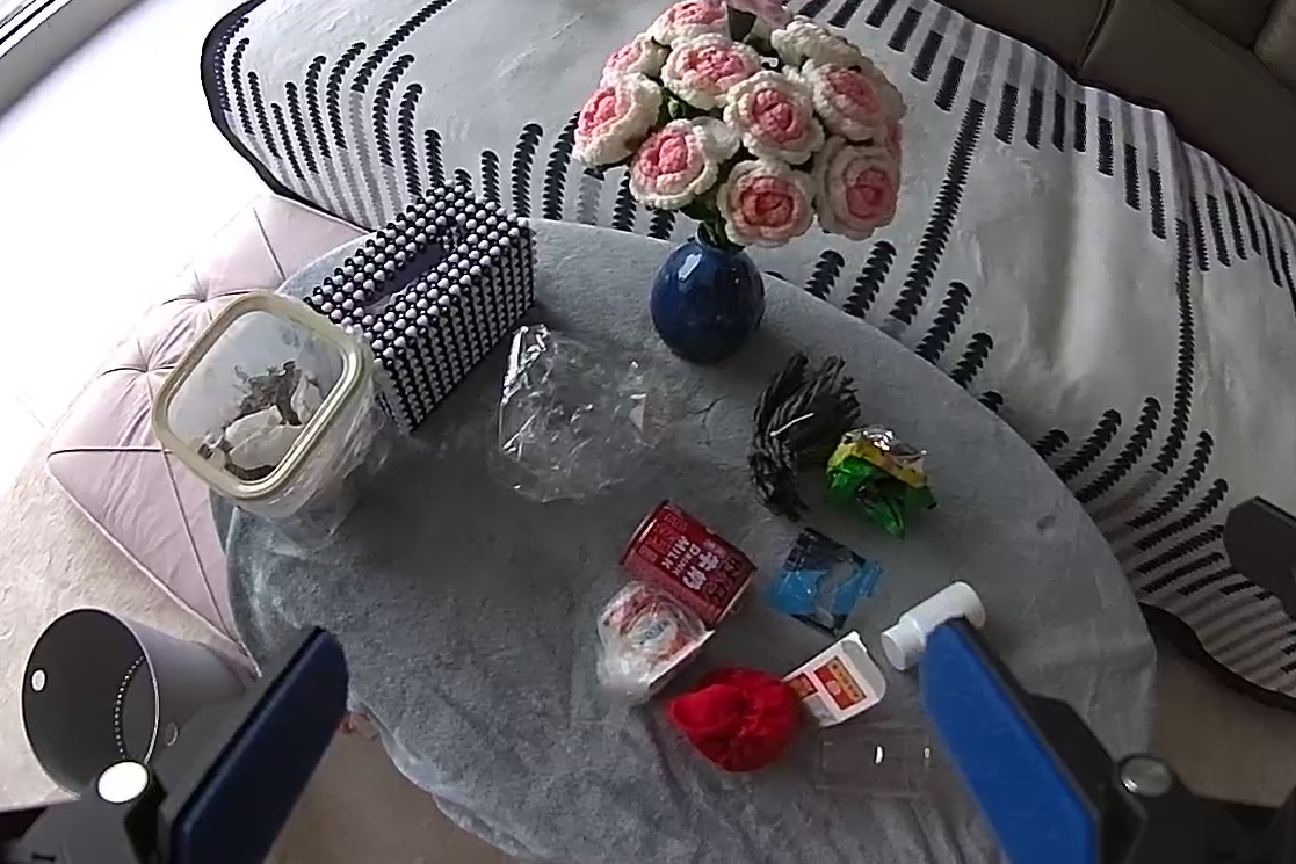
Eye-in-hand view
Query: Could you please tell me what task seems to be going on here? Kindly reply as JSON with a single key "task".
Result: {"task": "clearing assorted items and rubbish off a table"}
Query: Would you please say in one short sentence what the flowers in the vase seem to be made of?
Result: The flowers seem to be crocheted from yarn.
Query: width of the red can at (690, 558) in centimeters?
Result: 5.8
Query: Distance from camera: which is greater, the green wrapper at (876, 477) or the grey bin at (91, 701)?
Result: grey bin
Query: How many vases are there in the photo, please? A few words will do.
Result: Just one vase.
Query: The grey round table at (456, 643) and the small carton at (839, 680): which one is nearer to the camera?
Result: small carton
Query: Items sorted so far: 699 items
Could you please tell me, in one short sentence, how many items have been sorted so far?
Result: So far, 699 items have been sorted.
